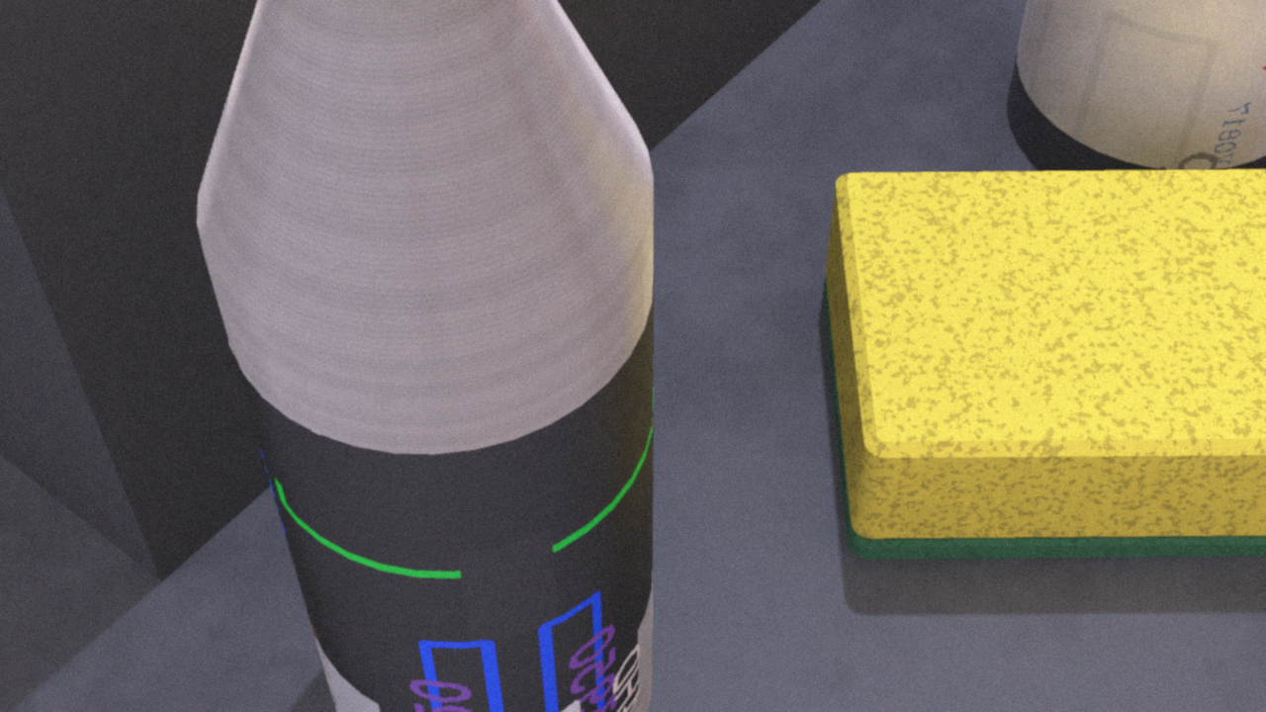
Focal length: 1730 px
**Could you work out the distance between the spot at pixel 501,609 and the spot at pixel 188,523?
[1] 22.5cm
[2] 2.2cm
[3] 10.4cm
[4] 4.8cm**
3

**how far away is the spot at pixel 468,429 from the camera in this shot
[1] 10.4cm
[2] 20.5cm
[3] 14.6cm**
2

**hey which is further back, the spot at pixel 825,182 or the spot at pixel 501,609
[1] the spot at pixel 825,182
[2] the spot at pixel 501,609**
1

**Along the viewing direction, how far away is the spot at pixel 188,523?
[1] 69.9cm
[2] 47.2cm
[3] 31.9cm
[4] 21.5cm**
3

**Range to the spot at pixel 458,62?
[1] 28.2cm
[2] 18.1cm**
2

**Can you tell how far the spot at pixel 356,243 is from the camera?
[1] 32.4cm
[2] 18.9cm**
2

